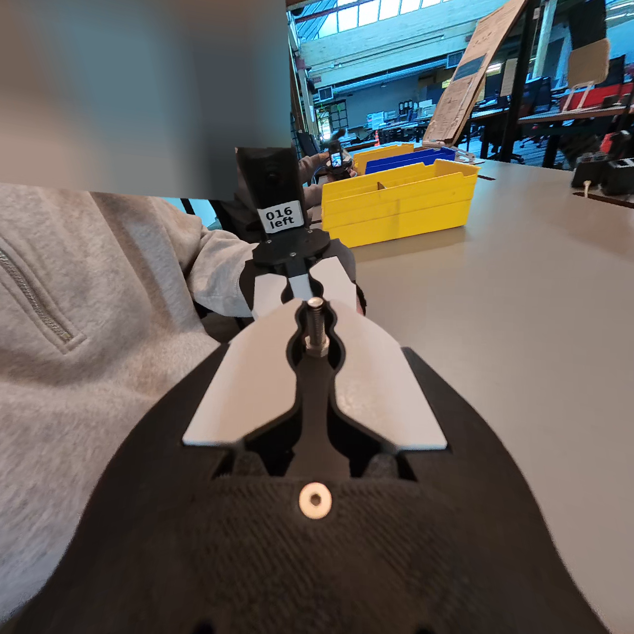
Q1. The spot at (286, 212) or the spot at (561, 43): which one is farther away from the camera?
A1. spot at (561, 43)

Q2. Camera distance of the spot at (147, 326) in metres? Number only.
A2. 0.299

Q3. Camera-to-spot at (617, 372) range in metres? Number only.
A3. 0.214

Q4. What distance is the spot at (510, 353) from the camera at in metres? Number only.
A4. 0.250

Q5. Give me the depth of the spot at (425, 300). Report lengths in metres. Number only.
A5. 0.348

